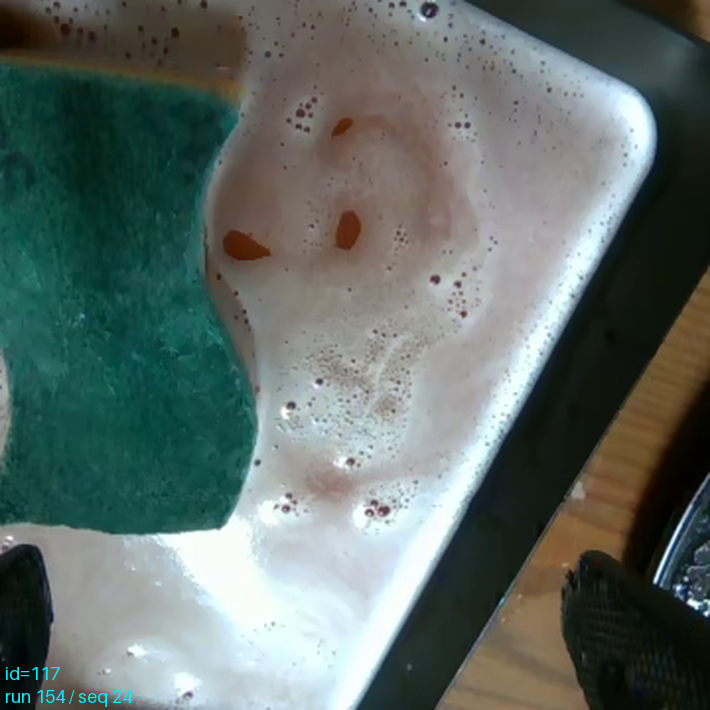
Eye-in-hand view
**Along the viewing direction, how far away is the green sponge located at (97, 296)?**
14.4 cm

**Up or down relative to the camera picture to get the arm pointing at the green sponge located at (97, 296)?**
up

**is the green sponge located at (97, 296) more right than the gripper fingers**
no

